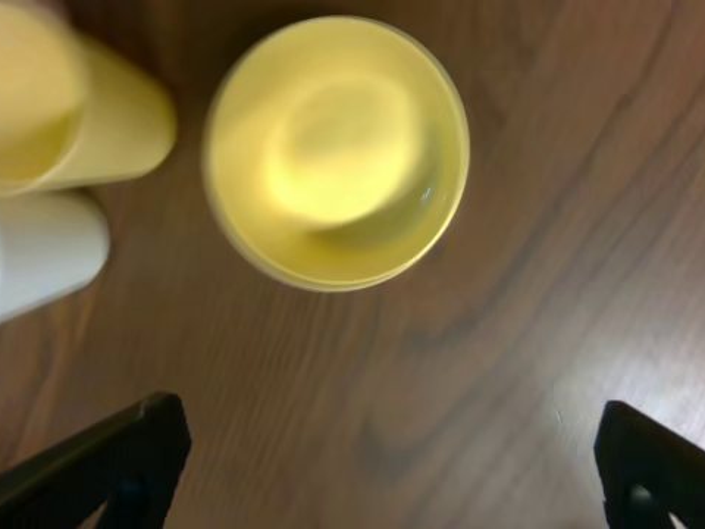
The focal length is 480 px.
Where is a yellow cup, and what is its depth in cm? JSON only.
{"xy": [335, 156], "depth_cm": 25.8}
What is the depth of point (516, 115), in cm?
24.5
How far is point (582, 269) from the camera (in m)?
0.251
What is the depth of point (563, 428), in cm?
26.3
